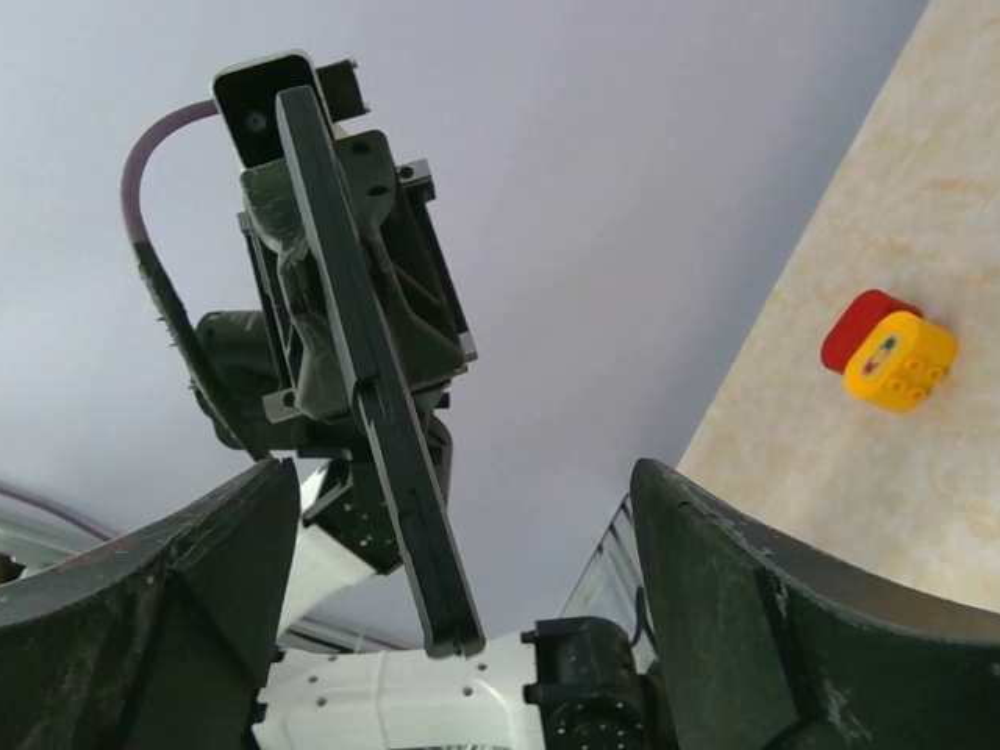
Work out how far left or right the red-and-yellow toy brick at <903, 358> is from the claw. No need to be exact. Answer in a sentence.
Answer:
The off-center distance of the red-and-yellow toy brick at <903, 358> from the gripper centerline is 27 cm to the right.
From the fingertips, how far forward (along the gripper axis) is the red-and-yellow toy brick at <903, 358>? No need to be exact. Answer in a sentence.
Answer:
The red-and-yellow toy brick at <903, 358> lies ahead of the gripper tips, along the gripper axis, by 20 cm.
